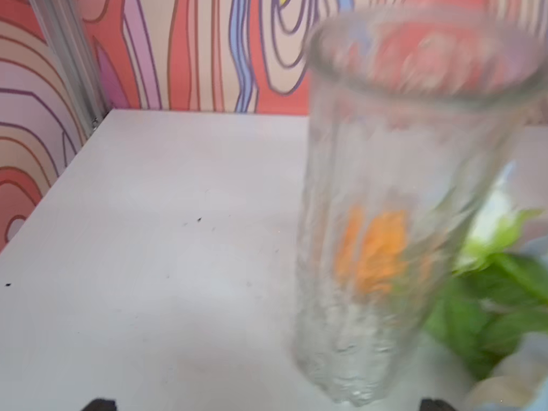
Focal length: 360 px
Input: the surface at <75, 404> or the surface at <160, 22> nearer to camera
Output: The surface at <75, 404> is the nearer one.
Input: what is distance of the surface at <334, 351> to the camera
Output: Close to 19.1 centimeters.
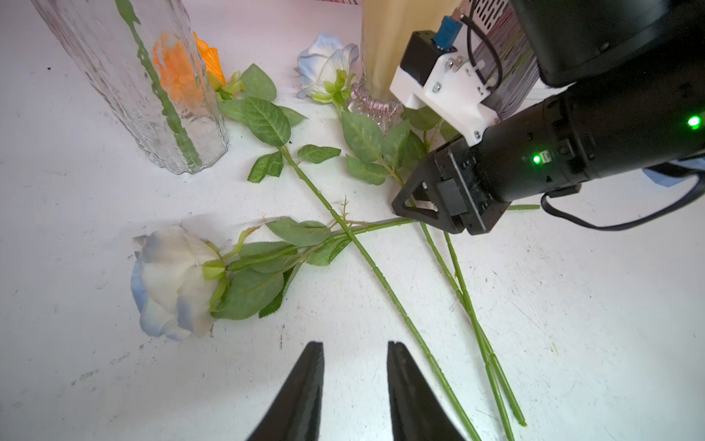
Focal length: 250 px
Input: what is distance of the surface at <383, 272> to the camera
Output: Close to 24.4 centimeters.
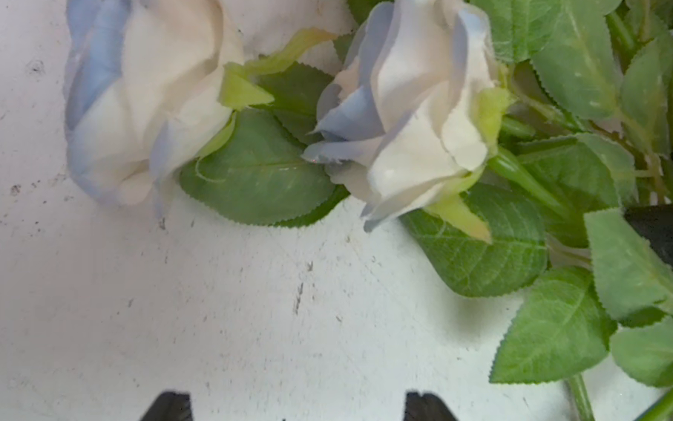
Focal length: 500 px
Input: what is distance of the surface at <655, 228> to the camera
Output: Close to 17.9 centimeters.
